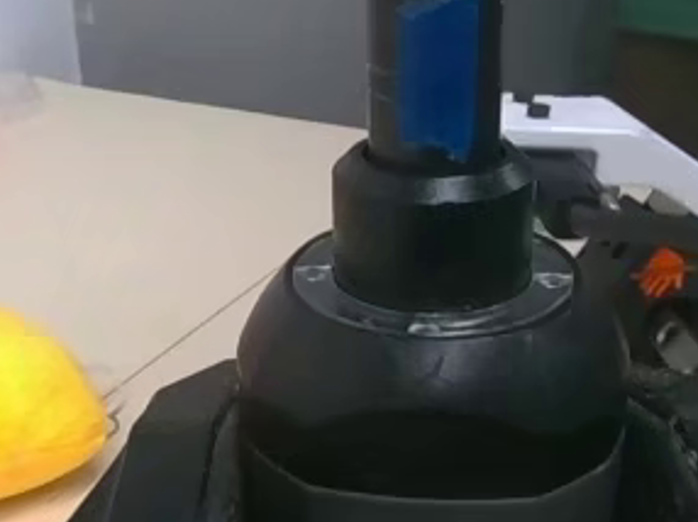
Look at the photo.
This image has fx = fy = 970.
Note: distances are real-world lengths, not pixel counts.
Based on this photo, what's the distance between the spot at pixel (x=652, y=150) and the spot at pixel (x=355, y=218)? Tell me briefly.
Around 15.0 cm, point to point.
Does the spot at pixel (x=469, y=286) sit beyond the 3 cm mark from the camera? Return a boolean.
true
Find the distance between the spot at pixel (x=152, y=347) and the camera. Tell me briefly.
It's about 37.9 cm away.
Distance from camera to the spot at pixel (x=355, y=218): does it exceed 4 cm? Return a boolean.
true
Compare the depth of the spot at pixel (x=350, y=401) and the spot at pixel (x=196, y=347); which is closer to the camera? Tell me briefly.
The nearer one is the spot at pixel (x=350, y=401).
